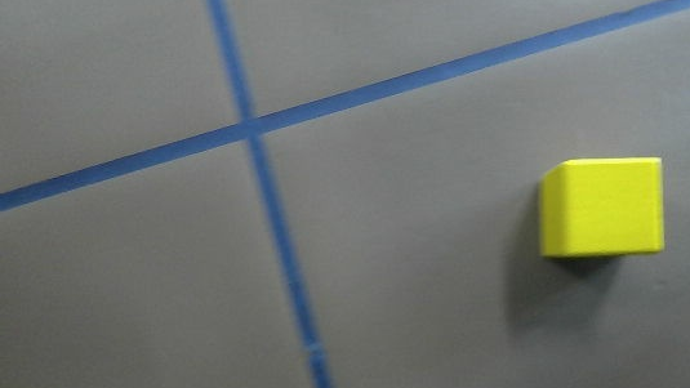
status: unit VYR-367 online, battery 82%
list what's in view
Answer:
yellow block, blue tape strips, grey surface
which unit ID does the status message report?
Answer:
The unit ID is VYR-367.
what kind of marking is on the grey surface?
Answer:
Two blue lines cross each other on it.
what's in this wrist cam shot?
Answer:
A yellow block sits on a grey surface marked with two crossing strips of blue tape.
What distance is the yellow block at [602, 208] from the camera at (centimeters)? Digits only.
Answer:
30.7
For a 10 centimetres opening, is the yellow block at [602, 208] narrow enough? (yes/no)
Answer:
yes
